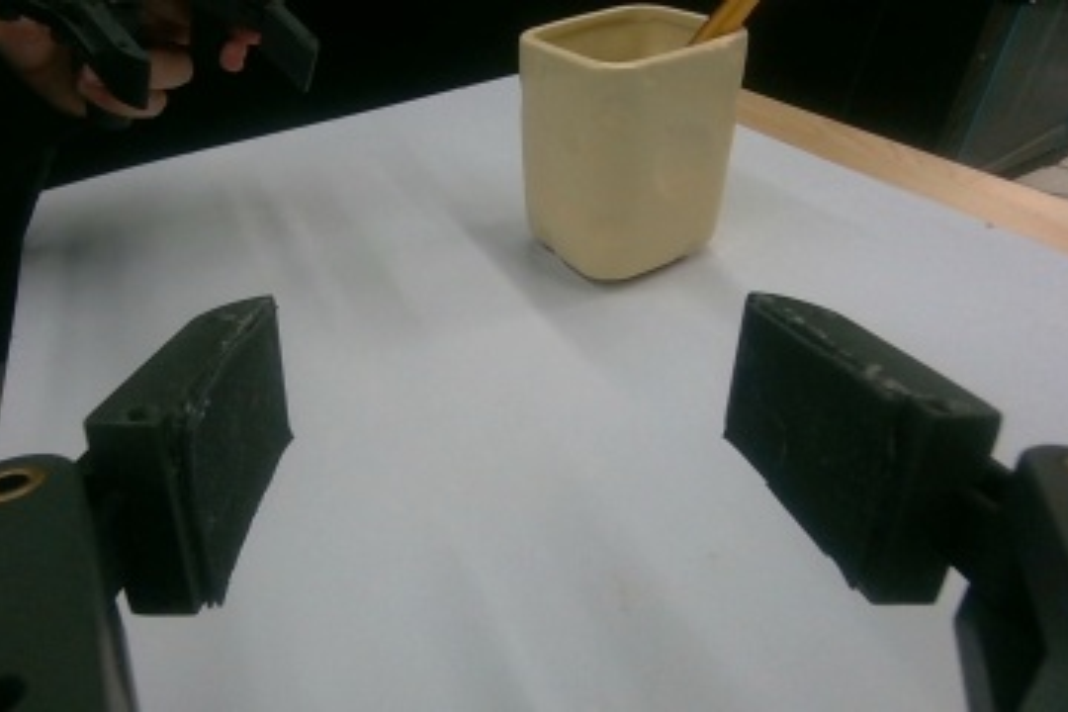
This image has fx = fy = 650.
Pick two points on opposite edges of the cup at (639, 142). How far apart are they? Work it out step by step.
Physical size: about 9.8 cm
Edge pixels: (522, 146), (730, 139)
Size in the image = sqrt((730 - 522)^2 + (146 - 139)^2) = 208 px
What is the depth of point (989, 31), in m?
1.216
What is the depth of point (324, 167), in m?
0.486
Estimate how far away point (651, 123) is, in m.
0.275
